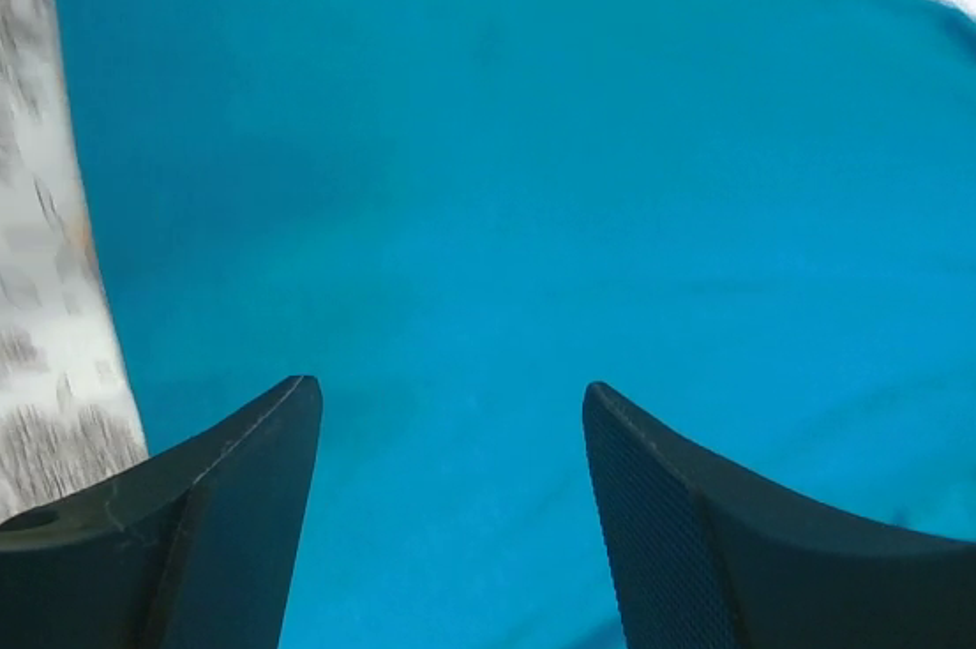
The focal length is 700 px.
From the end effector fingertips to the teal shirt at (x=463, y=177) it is 0.08 metres.
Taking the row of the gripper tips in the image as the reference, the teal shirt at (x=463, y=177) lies above it.
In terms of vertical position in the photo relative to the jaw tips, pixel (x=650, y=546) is further down.
